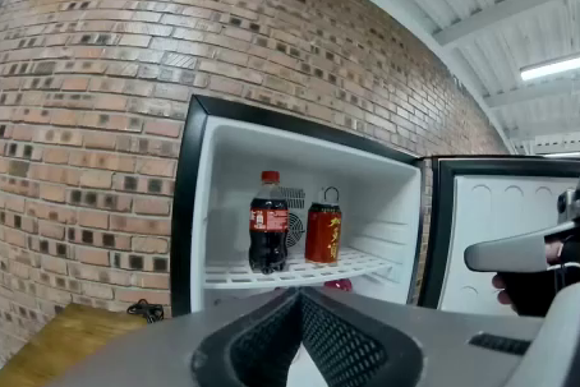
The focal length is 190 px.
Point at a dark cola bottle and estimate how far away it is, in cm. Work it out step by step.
Pixel: (268, 222)
Edges: (249, 221), (287, 222)
Size in the image = sqrt((287 - 249)**2 + (222 - 221)**2) = 38 px
True size ~ 5.8 cm
Depth = focal length * true size / size in the image = 190 * 5.8 / 38 = 29.0 cm
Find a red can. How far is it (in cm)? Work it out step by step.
Pixel: (323, 233)
Edges: (306, 224), (341, 226)
Size in the image = sqrt((341 - 306)**2 + (226 - 224)**2) = 35 px
True size ~ 6.3 cm
Depth = focal length * true size / size in the image = 190 * 6.3 / 35 = 34.2 cm
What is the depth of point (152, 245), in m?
0.497
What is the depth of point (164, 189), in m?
0.515
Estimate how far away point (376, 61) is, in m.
0.858
